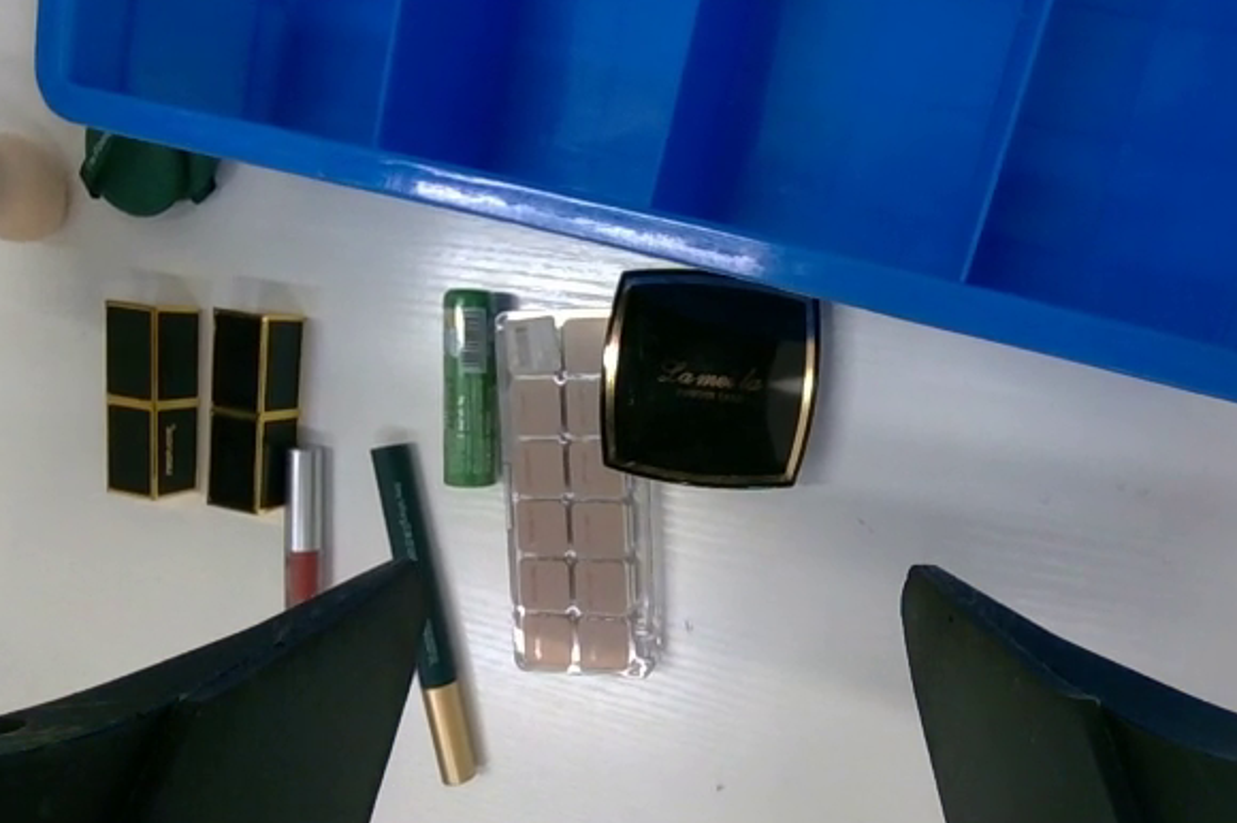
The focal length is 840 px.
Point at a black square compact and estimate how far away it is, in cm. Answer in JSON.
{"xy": [709, 352], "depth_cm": 25.7}
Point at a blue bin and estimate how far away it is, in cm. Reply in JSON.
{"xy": [1088, 165], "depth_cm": 24.6}
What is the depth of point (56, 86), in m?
0.225
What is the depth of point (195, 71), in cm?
25.9
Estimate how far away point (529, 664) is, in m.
0.303
